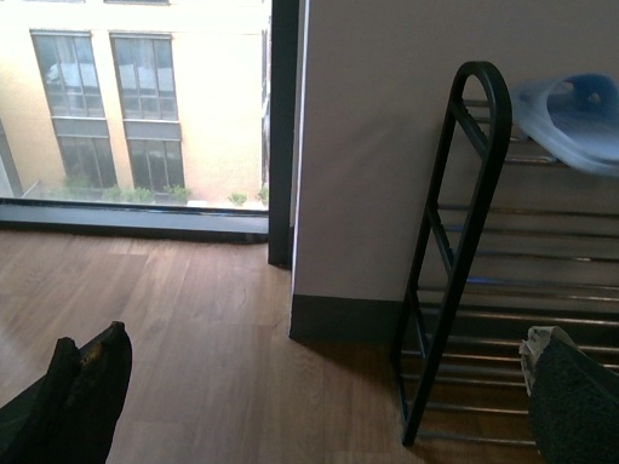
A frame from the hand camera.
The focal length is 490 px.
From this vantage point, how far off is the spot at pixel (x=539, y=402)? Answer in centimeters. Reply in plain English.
Seen from the camera, the spot at pixel (x=539, y=402) lies at a depth of 9.4 centimeters.
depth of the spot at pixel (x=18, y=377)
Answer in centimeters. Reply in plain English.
The spot at pixel (x=18, y=377) sits 71.3 centimeters from the camera.
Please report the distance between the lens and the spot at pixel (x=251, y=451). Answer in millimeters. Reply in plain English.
The depth of the spot at pixel (x=251, y=451) is 633 millimeters.
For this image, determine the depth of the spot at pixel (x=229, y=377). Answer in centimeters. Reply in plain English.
Measured from the camera, the spot at pixel (x=229, y=377) is 73.7 centimeters away.
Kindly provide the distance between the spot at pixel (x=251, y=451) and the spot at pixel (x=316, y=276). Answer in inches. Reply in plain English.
The distance separating the spot at pixel (x=251, y=451) and the spot at pixel (x=316, y=276) is roughly 10.0 inches.
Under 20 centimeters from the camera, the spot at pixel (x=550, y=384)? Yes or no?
yes
